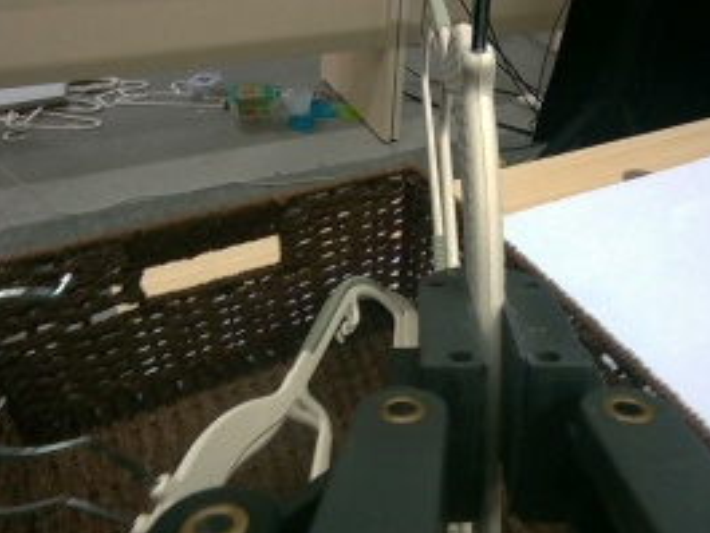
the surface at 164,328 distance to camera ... 35.0cm
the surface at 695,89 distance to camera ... 128.6cm
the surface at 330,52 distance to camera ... 169.1cm
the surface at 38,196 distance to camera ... 169.4cm
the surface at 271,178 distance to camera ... 179.6cm
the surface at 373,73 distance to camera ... 187.8cm
